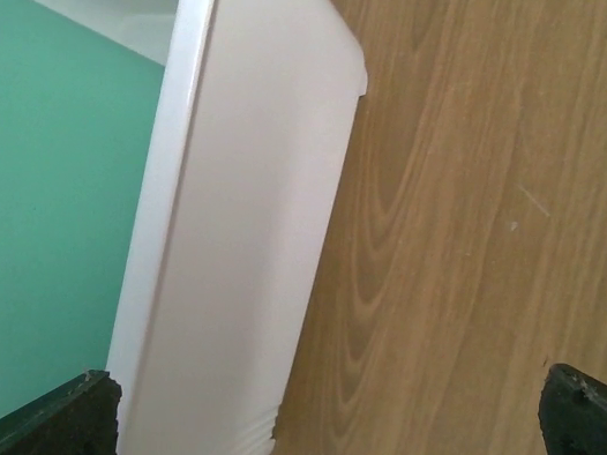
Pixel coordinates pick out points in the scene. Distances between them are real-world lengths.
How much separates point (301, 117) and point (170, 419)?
0.441 ft

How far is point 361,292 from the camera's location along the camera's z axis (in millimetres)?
282

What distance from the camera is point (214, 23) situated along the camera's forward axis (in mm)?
134

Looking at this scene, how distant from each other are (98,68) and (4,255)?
85 mm

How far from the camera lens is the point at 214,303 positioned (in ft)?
0.57

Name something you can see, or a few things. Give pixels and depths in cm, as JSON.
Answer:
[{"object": "tub wall", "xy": [235, 241], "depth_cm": 17.7}]

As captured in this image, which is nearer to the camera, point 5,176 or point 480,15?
point 5,176

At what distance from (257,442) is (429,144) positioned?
8.03 inches

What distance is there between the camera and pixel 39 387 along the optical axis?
0.603 feet

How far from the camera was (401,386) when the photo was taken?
267 mm

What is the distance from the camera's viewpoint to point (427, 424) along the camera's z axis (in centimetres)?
25.8

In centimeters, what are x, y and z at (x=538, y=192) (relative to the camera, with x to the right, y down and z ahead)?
(12.3, -1.8, 23.1)

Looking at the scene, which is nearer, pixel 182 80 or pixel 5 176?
pixel 182 80

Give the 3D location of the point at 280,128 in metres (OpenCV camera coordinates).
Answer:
(-0.009, -0.041, 0.188)

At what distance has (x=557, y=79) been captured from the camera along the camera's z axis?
22.7cm

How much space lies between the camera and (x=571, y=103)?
22.4 cm

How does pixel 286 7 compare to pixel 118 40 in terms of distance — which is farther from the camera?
pixel 118 40

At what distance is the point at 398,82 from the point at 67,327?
0.22 m
